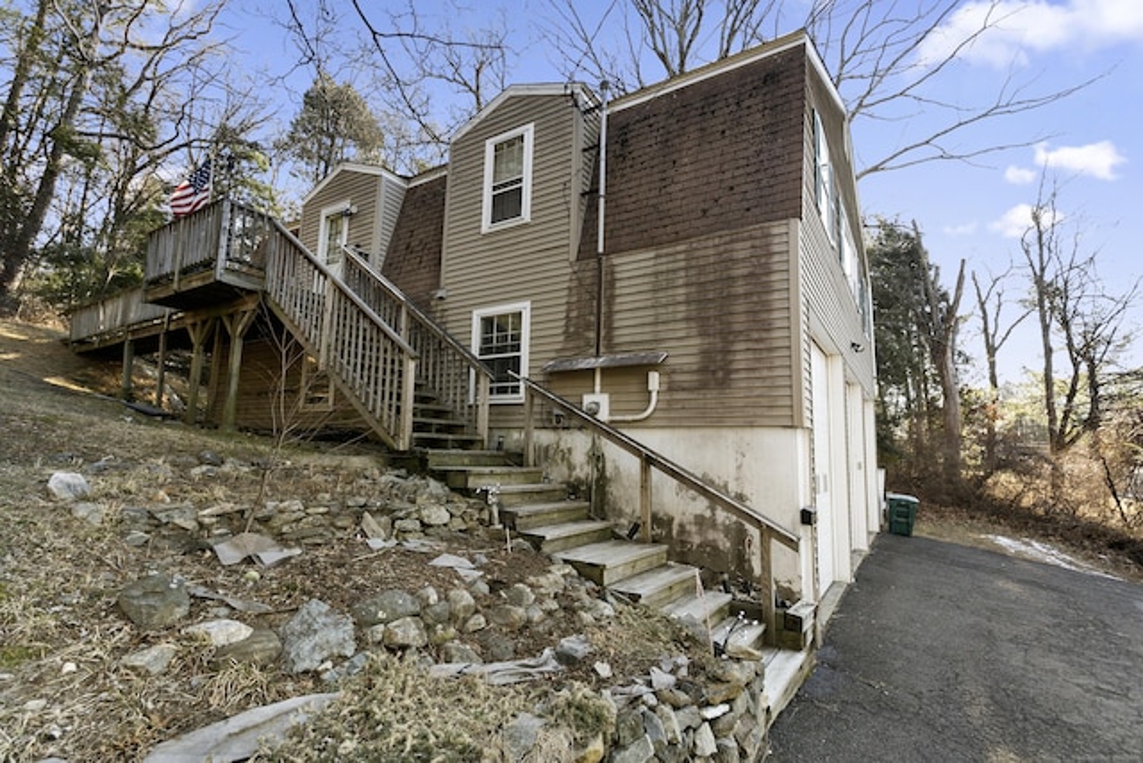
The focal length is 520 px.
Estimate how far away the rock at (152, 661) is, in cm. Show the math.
Opposite edges: (125, 667), (177, 647)
Real span ≈ 22.5 cm
Apparent span = √((177 − 125)² + (667 − 647)²) = 56 px
Distance = focal length × real span / apparent span = 520 × 22.5 / 56 = 208.9 cm
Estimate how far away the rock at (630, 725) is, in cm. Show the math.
Opposite edges: (627, 710), (627, 745)
Real span ≈ 16.5 cm
Apparent span = 745 − 710 = 35 px
Distance = focal length × real span / apparent span = 520 × 16.5 / 35 = 245.1 cm
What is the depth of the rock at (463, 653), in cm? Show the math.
Opposite edges: (441, 655), (481, 657)
Real span ≈ 20.9 cm
Apparent span = √((481 − 441)² + (657 − 655)²) = 40 px
Distance = focal length × real span / apparent span = 520 × 20.9 / 40 = 271.7 cm
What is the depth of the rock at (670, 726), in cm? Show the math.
Opposite edges: (661, 704), (679, 742)
Real span ≈ 21.4 cm
Apparent span = √((679 − 661)² + (742 − 704)²) = 42 px
Distance = focal length × real span / apparent span = 520 × 21.4 / 42 = 265.0 cm
